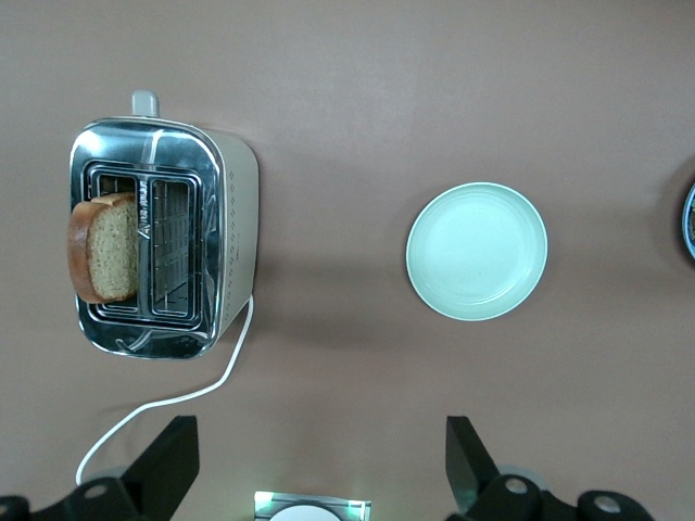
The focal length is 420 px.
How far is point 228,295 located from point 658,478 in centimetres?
76.2

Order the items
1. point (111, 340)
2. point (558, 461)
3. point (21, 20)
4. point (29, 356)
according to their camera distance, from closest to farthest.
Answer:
point (111, 340) → point (21, 20) → point (29, 356) → point (558, 461)

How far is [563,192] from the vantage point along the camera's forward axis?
0.594m

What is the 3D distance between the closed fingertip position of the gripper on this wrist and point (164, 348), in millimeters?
344

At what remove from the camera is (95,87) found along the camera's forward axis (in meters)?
0.560

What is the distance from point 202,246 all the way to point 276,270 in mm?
199

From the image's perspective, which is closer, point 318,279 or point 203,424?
point 318,279

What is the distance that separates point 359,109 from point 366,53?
2.76 inches

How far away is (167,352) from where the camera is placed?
45.1 centimetres

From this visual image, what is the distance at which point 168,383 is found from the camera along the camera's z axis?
2.165 ft

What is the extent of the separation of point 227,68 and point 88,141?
229 mm

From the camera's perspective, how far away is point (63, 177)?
58.7 cm

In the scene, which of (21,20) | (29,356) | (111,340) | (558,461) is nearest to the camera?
(111,340)

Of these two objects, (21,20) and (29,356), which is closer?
(21,20)

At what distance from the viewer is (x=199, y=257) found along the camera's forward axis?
428 millimetres

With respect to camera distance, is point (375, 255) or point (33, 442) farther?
point (33, 442)

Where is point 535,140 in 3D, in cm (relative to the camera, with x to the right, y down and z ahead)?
(25.5, -17.2, 57.7)

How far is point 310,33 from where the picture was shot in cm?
54.6

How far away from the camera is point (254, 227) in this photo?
56.9cm

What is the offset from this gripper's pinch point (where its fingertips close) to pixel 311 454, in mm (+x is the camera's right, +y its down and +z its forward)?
(-55, 249, 525)

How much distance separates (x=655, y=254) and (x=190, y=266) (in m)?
0.639

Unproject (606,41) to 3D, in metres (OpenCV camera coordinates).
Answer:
(0.336, -0.294, 0.549)

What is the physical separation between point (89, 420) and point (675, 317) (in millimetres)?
935

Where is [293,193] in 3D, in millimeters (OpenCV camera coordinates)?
(-80, -101, 594)

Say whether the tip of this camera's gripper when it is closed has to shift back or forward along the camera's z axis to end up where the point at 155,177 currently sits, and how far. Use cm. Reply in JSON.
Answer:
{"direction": "forward", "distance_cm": 24.5}

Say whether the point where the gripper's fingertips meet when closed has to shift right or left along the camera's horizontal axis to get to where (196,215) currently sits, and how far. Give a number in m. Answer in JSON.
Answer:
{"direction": "left", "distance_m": 0.143}

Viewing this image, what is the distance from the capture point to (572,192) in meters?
0.594
